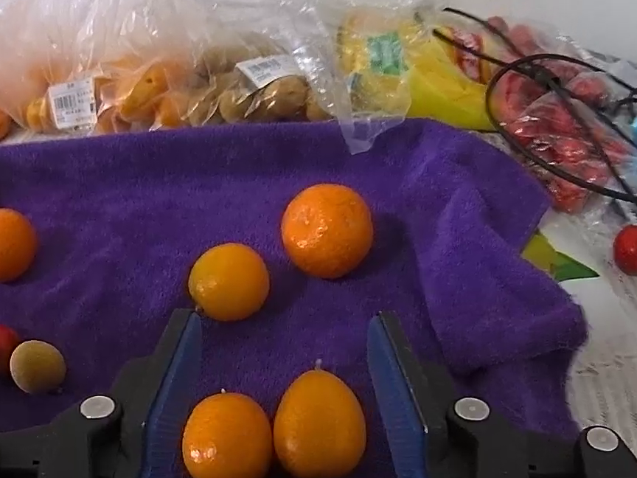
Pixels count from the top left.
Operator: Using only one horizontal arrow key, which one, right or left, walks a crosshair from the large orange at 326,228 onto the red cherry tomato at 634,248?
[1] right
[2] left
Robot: 1
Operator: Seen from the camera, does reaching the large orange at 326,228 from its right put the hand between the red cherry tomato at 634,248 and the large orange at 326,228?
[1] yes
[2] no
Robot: 1
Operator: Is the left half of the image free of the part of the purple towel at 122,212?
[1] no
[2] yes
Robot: 1
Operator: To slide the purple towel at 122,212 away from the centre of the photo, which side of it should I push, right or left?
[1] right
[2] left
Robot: 1
